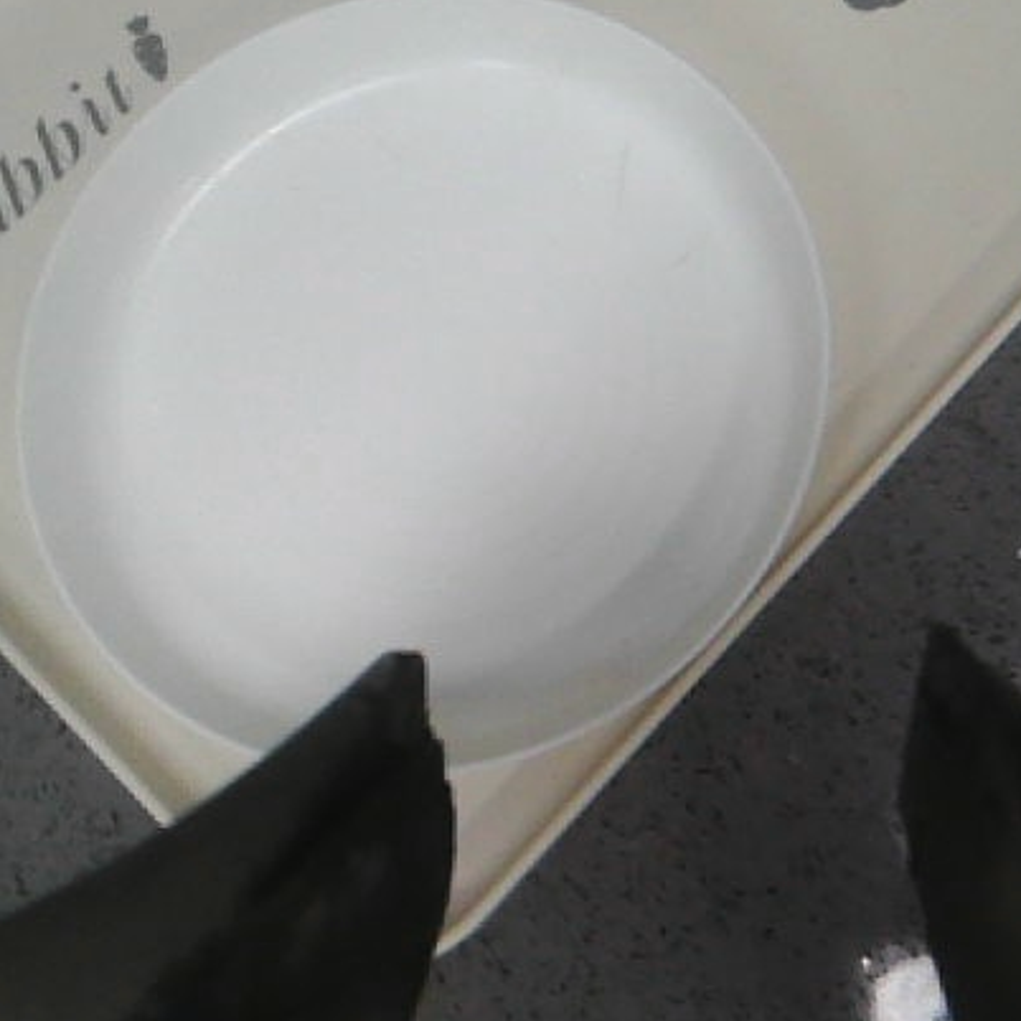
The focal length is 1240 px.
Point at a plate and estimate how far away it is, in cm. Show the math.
Pixel: (427, 323)
Edges: (27, 343), (820, 402)
Size in pixels = sqrt((820 - 27)^2 + (402 - 343)^2) = 795 px
Actual size: about 18.4 cm
Depth = focal length * actual size / size in pixels = 1240 * 18.4 / 795 = 28.7 cm
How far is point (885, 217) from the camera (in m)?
0.299
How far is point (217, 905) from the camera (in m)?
0.074
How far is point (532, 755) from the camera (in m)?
0.258
